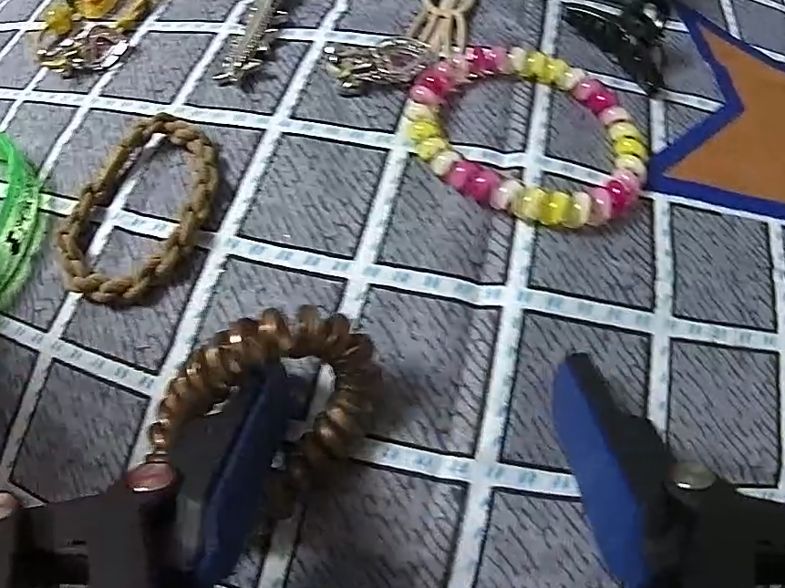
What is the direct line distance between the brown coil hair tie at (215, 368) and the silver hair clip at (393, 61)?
The segment joining the brown coil hair tie at (215, 368) and the silver hair clip at (393, 61) has a length of 11.1 centimetres.

